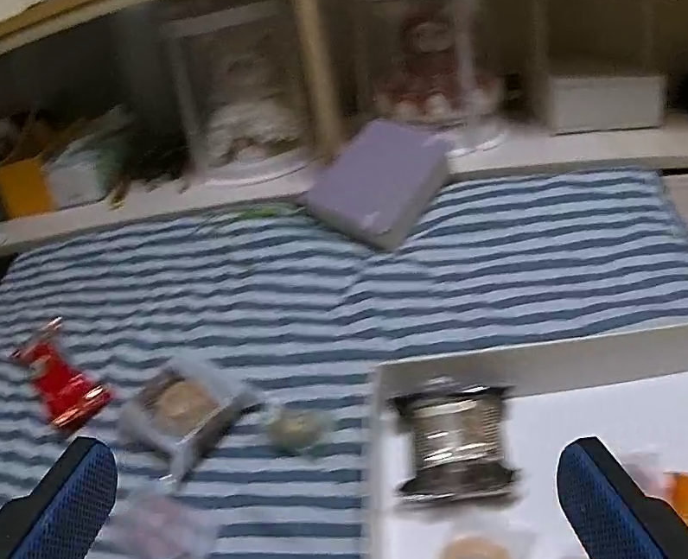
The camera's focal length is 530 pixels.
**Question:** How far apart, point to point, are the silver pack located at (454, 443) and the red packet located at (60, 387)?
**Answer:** 30.6 cm

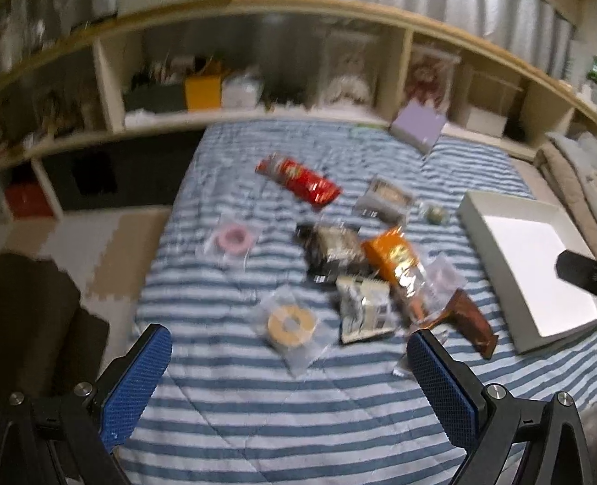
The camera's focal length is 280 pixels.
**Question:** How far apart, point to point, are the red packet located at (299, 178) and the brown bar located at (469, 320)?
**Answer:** 33.0 cm

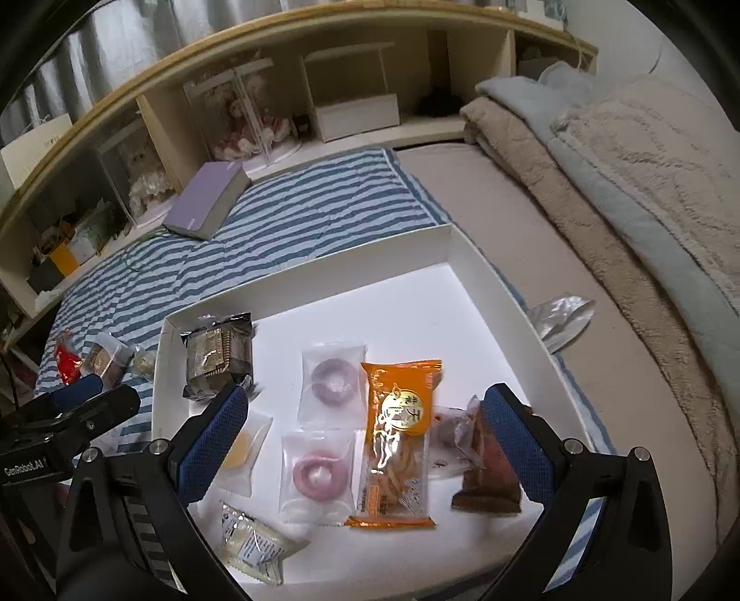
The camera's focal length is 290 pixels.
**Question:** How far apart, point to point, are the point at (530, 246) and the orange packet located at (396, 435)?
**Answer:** 28.5 cm

